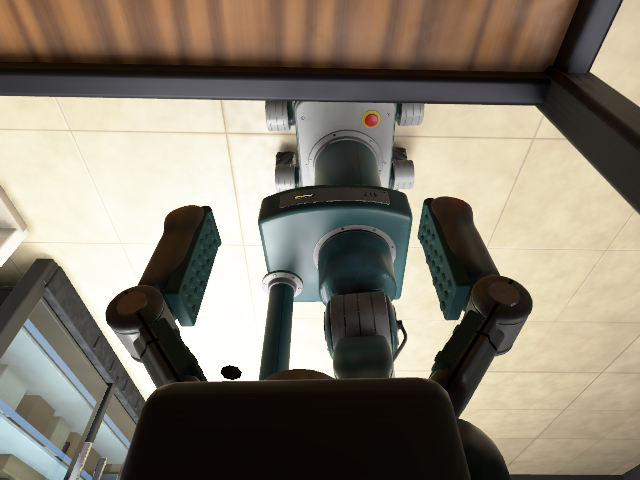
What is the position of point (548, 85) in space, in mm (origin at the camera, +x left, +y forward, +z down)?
(-288, 491, -195)

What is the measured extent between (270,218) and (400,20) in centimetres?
38.7

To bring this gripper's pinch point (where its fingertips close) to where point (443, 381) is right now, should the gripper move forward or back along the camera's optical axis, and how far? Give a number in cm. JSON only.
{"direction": "back", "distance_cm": 4.3}

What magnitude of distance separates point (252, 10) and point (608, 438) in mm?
4640

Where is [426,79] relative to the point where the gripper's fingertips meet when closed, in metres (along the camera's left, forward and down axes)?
(-0.134, 0.368, -0.197)

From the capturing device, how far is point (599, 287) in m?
2.132

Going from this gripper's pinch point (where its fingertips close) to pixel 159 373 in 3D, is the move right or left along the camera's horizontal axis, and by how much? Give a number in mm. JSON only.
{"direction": "left", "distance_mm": 32}

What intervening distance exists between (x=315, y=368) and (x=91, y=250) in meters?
1.598

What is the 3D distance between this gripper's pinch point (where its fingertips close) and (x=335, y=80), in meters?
0.416

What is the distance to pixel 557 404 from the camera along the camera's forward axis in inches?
122.09

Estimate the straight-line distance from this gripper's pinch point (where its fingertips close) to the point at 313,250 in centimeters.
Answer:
65.4

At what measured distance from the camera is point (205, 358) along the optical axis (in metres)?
2.631

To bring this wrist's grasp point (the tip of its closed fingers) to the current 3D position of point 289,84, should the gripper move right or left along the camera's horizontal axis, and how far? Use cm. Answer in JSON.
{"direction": "left", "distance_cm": 3.8}

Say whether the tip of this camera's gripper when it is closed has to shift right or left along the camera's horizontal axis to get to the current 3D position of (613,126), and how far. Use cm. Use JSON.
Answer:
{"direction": "right", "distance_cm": 29.3}

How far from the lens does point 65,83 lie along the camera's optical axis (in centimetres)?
48.9

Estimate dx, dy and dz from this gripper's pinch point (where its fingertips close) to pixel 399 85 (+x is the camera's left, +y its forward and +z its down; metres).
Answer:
(-0.101, 0.371, -0.190)

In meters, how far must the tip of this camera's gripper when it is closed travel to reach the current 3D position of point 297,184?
1.090

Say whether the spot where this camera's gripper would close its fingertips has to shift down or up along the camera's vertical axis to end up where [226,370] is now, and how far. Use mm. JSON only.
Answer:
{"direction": "down", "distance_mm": 19}

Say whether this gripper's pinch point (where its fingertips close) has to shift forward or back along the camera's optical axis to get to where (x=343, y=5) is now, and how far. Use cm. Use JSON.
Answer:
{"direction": "forward", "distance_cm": 33.5}

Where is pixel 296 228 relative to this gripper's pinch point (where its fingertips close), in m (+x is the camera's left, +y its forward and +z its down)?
(0.044, 0.615, -0.017)
